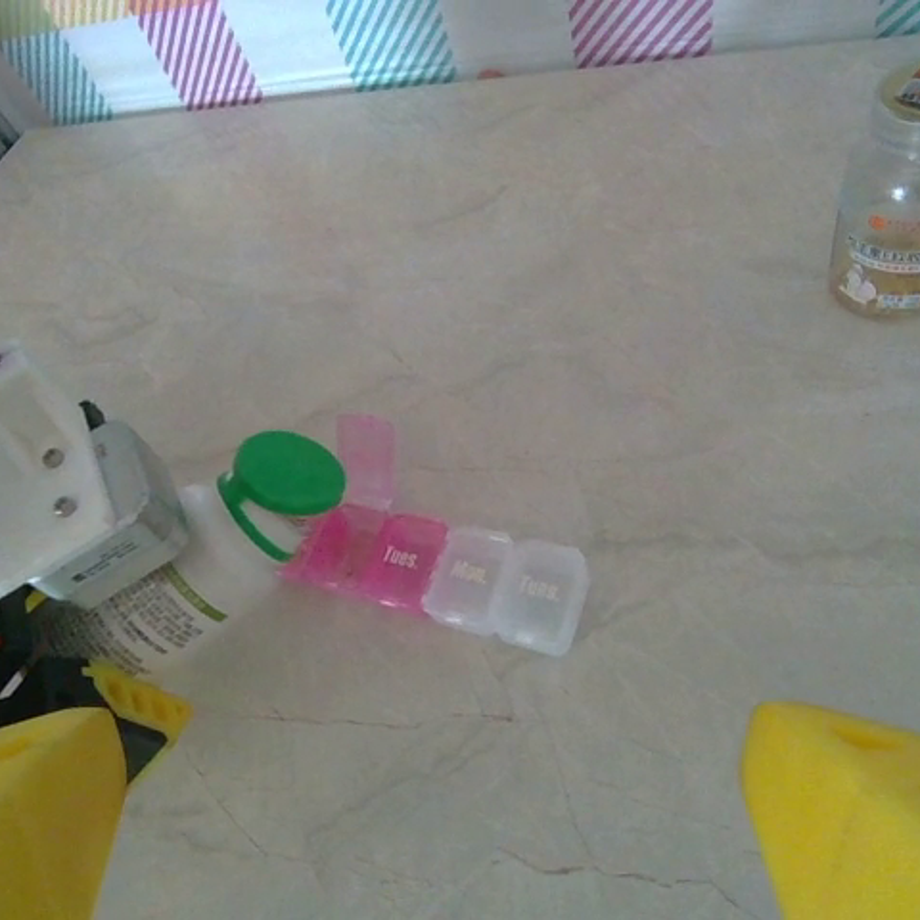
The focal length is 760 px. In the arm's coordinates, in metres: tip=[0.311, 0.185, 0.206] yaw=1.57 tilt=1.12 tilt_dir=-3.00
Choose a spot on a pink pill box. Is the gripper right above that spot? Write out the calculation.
Pink pill box: at (482, 583)
Going straight down, the gripper lands at: (599, 914)
Gap right in the image ≈ -0.026 m
Gap up in the image ≈ 0.110 m
Image right, in the arm's axes = (cos(yaw), sin(yaw)) = (cos(1.57), sin(1.57)) = (0.001, 1.000)
Image up, in the arm's axes = (-sin(yaw), cos(yaw)) = (-1.000, 0.001)
Move = gap right · image right + gap up · image up = -0.026 · (0.001, 1.000) + 0.110 · (-1.000, 0.001) = (-0.110, -0.026) m
Goal = tip + move = (0.311, 0.185) + (-0.110, -0.026) = (0.201, 0.159) m
Length of the move = √((-0.110)² + (-0.026)²) = 0.113 m
Lined up (within 0.02 m)? 0.113 ≥ 0.02, so no
